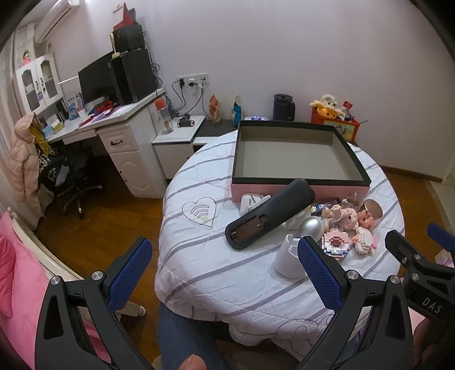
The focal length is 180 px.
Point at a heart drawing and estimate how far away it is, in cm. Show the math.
Location: (201, 212)
Edges: (182, 206), (215, 213)
Span in pixels = √((215 − 182)² + (213 − 206)²) = 34 px
True span ≈ 6.5 cm
Depth = focal length × true span ÷ span in pixels = 180 × 6.5 ÷ 34 = 34.4 cm
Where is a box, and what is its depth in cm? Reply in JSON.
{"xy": [275, 153], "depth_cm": 41.9}
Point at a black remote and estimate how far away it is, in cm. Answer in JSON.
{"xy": [296, 197], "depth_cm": 23.9}
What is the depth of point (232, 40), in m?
0.866
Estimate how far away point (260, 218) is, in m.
0.249
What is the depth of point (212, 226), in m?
0.292
